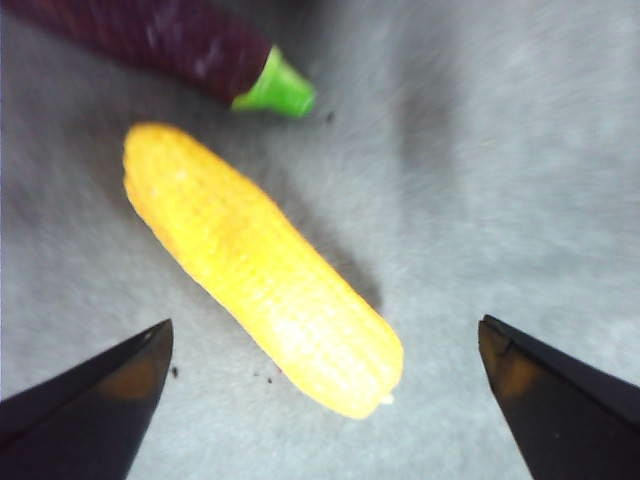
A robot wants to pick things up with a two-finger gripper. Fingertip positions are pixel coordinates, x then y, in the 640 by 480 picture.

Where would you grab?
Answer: [[205, 322], [316, 214]]

